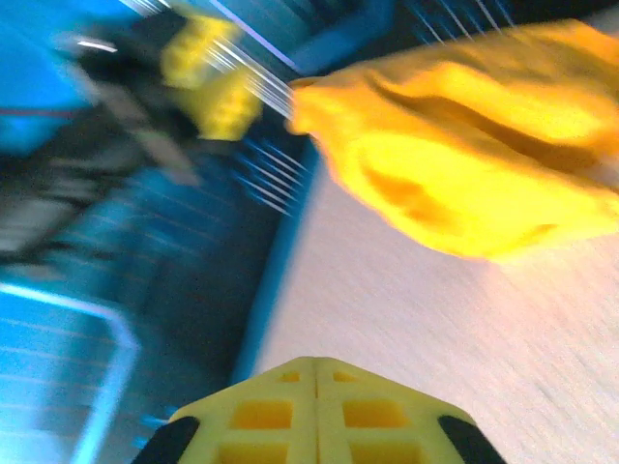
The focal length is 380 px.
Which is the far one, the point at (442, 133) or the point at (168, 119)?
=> The point at (442, 133)
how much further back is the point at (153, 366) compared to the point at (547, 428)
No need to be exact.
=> About 33 cm
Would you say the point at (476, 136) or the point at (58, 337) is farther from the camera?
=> The point at (58, 337)
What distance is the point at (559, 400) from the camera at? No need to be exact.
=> About 33 cm
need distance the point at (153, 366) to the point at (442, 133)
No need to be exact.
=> About 60 cm
